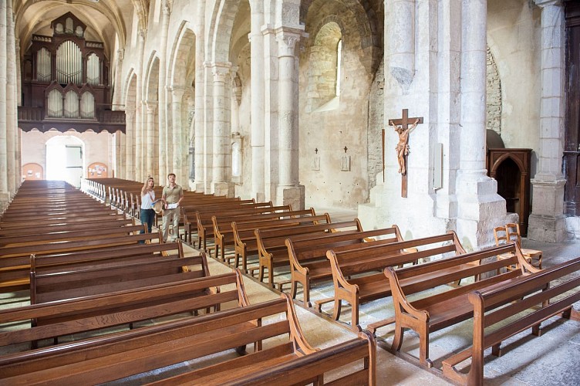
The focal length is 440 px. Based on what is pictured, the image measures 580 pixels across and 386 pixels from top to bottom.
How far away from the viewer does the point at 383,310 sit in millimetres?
4938

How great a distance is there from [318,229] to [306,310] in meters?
2.36

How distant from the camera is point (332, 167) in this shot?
57.8ft

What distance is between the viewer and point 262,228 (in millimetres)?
7320

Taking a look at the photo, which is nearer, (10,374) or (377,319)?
(10,374)

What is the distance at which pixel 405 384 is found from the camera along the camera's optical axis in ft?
10.8

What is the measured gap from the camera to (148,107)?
2508 cm

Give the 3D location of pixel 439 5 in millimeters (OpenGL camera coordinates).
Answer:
(2341, 2946, -6930)

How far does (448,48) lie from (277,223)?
3.97 meters

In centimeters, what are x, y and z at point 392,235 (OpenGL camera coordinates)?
(178, -74, -763)

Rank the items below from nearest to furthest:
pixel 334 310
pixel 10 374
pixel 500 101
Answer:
pixel 10 374 < pixel 334 310 < pixel 500 101

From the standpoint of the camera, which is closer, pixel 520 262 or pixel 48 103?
pixel 520 262

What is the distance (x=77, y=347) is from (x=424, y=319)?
2510mm

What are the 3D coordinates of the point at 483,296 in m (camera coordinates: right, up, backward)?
(1.43, -0.76, -3.25)

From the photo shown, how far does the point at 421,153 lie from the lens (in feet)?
22.8

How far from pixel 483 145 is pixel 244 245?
157 inches

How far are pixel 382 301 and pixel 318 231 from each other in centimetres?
223

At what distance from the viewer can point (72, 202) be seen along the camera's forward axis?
10.7 m

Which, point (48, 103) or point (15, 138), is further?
point (48, 103)

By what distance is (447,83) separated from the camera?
680 centimetres

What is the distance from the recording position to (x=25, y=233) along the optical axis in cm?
645

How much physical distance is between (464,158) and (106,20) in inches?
1291

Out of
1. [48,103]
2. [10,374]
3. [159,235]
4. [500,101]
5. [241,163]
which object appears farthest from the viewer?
[48,103]
